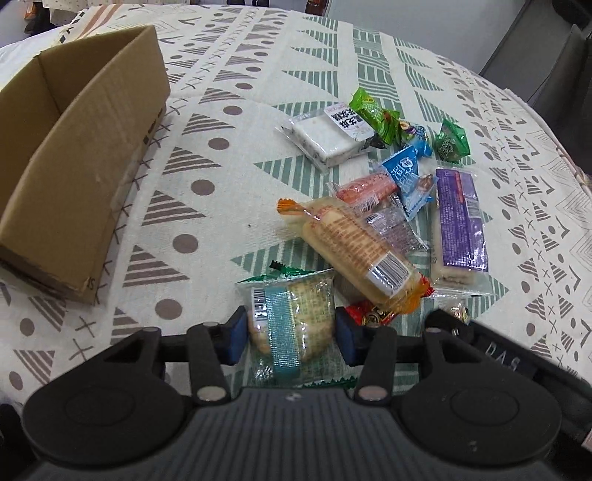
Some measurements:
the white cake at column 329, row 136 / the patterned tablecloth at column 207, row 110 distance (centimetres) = 11.9
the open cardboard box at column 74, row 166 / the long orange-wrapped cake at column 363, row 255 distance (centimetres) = 16.6
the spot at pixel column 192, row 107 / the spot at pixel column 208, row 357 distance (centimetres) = 24.3
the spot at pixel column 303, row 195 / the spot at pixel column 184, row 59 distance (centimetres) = 27.3
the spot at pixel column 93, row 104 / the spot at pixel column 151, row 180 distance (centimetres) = 8.8
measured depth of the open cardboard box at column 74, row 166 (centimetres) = 10.7
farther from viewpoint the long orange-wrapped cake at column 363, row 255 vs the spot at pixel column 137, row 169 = spot at pixel column 137, row 169
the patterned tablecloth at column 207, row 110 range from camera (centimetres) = 23.2
